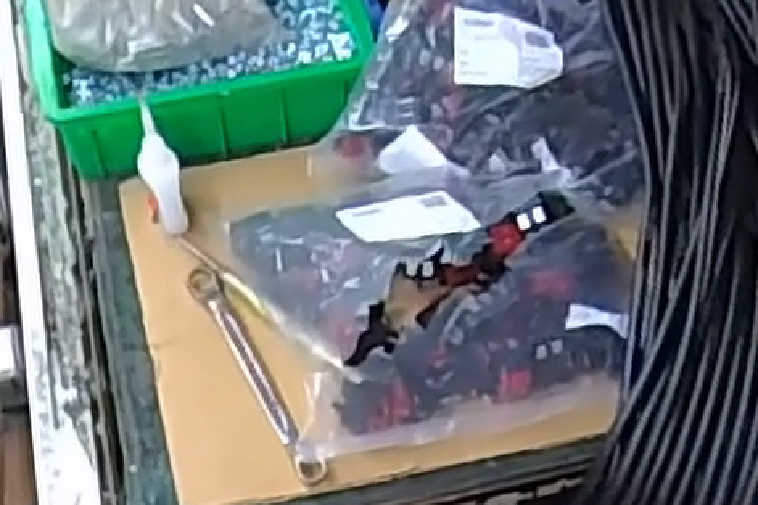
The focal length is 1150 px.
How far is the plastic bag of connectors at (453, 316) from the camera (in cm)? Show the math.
Endpoints: (276, 325), (631, 265)
Actual size: about 23.6 cm
Size in pixels = sqrt((631 - 276)^2 + (325 - 265)^2) = 360 px
Depth = focal length * actual size / size in pixels = 1150 * 23.6 / 360 = 75.4 cm
